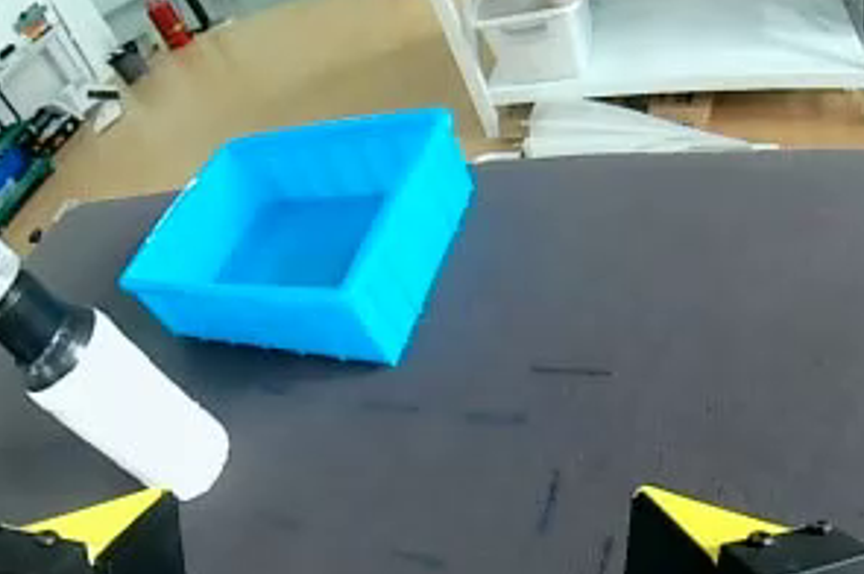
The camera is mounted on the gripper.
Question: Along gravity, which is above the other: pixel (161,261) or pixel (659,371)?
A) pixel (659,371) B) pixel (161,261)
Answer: B)

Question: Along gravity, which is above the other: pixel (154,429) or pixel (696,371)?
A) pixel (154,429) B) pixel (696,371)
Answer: A)

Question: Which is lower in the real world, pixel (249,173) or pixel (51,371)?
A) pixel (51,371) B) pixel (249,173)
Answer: B)

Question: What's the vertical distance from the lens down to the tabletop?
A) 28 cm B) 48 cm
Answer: A)

